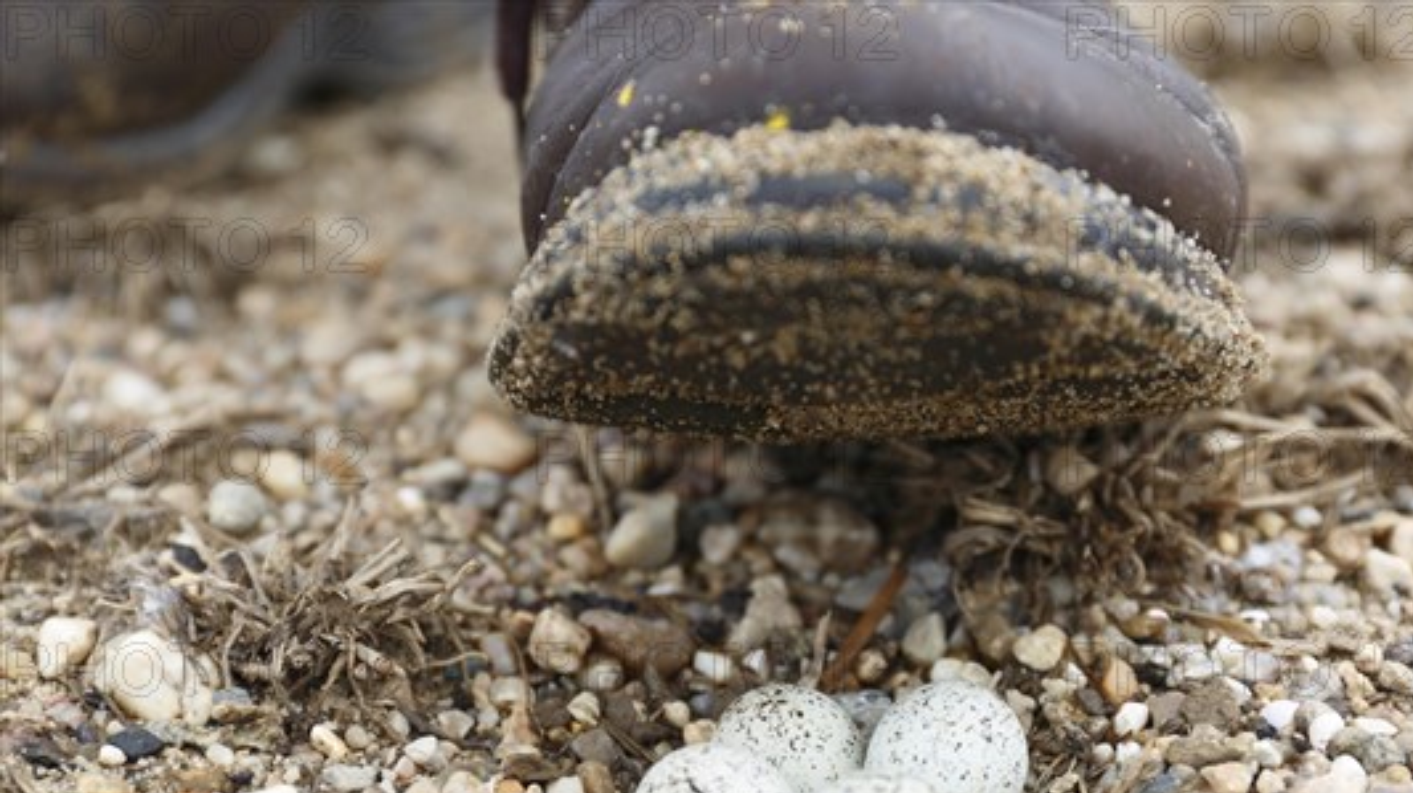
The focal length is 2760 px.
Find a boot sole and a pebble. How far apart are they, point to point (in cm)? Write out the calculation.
Boot sole: at (865, 295), depth ≈ 37.5 cm
Pebble: at (152, 680), depth ≈ 43.1 cm
Difference in the image plane ≈ 12.3 cm
Depth difference = 43.1 − 37.5 = 5.6 cm
Straight-line distance = √(difference in the image plane² + depth difference²) = √(12.3² + 5.6²) = 13.5 cm
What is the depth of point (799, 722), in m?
0.422
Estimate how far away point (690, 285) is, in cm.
37.6
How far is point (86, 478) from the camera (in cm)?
50.3
